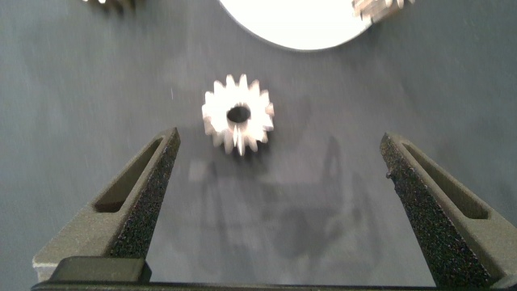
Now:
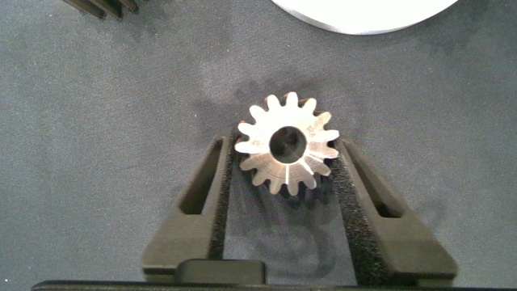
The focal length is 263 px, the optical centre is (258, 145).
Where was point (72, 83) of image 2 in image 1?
[75, 61]
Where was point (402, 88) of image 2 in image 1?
[323, 90]
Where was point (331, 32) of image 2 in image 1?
[275, 46]
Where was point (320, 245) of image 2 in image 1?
[261, 203]
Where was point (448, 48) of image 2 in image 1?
[354, 65]
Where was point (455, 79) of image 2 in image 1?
[358, 87]
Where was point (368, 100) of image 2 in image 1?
[299, 96]
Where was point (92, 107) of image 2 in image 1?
[90, 81]
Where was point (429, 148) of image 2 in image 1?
[341, 134]
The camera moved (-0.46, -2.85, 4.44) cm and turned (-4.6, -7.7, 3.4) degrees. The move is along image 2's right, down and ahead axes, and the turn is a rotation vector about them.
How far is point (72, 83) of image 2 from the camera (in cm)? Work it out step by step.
Same point in image 1: (75, 61)
Lens distortion: small
Corrected for the turn = (75, 61) rotated by (4.6, 7.7, -3.4) degrees = (114, 54)
Disparity in x = 114 - 72 = 42 px
Pixels from centre = 114 - 258 = -144 px
Depth = (focal length * move right - pixels from centre * move ahead) / disparity = (263 * (-0.46) - (-144) * 4.44) / 42 = (-120.98 - (-639.36)) / 42 = 518.38 / 42 = 12.3 cm
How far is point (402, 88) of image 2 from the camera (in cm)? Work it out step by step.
Same point in image 1: (323, 90)
Lens distortion: small
Corrected for the turn = (323, 90) rotated by (4.6, 7.7, -3.4) degrees = (360, 59)
Disparity in x = 360 - 402 = -42 px
Pixels from centre = 360 - 258 = 102 px
Depth = (focal length * move right - pixels from centre * move ahead) / disparity = (263 * (-0.46) - 102 * 4.44) / (-42) = (-120.98 - 452.88) / (-42) = -573.86 / (-42) = 13.7 cm
